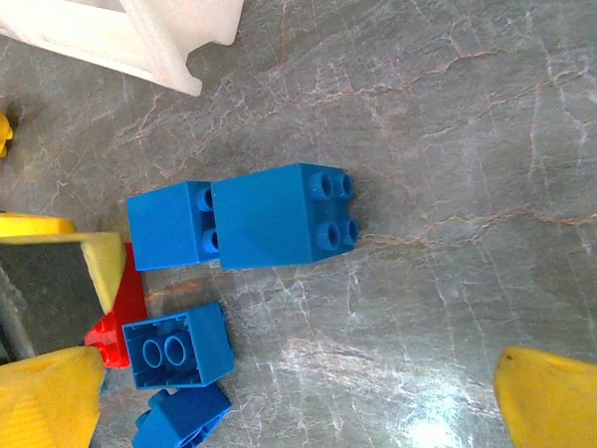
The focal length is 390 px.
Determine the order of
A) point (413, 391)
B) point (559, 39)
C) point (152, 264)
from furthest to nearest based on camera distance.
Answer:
point (152, 264)
point (413, 391)
point (559, 39)

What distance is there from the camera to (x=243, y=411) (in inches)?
7.13

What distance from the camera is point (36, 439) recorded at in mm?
71

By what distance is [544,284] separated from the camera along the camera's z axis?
11.5 cm

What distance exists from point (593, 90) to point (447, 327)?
82mm

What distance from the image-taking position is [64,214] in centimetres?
25.2

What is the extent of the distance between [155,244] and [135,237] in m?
0.013

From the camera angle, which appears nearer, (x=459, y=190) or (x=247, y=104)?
(x=459, y=190)

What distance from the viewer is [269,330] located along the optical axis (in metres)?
0.170

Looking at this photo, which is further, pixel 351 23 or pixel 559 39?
pixel 351 23

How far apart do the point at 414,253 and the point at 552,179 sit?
0.047 m

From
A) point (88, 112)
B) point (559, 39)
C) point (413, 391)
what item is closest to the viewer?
point (559, 39)

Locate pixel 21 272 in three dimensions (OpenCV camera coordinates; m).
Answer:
(-0.103, 0.018, 0.143)

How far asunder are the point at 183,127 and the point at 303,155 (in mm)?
71

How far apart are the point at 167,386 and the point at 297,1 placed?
0.562 ft

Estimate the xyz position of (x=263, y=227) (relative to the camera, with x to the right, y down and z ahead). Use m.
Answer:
(-0.012, 0.001, 0.129)

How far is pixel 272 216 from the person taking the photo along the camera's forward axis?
0.415ft

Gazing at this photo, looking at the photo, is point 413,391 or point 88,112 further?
point 88,112

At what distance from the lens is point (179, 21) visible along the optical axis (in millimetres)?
138

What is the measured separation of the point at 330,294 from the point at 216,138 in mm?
88

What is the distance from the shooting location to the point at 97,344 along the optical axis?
204mm

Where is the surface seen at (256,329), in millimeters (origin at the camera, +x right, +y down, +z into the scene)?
(-19, 47, 174)

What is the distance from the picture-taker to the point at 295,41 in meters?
0.154
